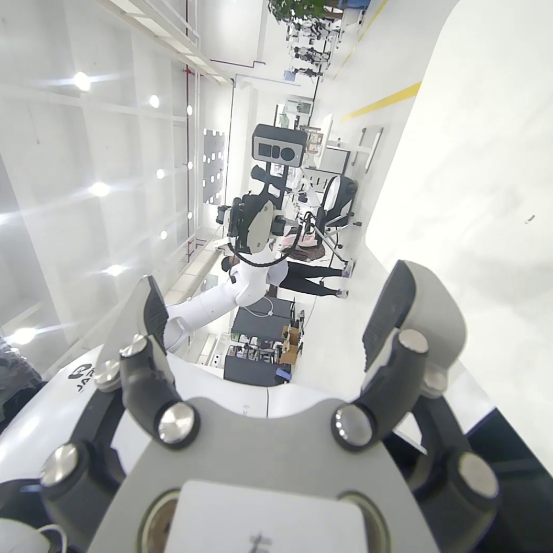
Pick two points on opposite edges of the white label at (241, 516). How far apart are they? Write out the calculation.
True size ≈ 3.5 cm
Endpoints: (174, 516), (362, 516)
Size in the image = 362 - 174 = 188 px
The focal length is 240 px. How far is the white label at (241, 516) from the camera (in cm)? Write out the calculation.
Distance = focal length · true size / size in the image = 240 · 3.5 / 188 = 4.5 cm
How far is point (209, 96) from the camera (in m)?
6.93
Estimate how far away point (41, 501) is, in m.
0.32
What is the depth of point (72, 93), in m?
4.11
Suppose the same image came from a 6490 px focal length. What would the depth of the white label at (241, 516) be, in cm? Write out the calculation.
Distance = focal length · true size / size in the image = 6490 · 3.5 / 188 = 120.8 cm
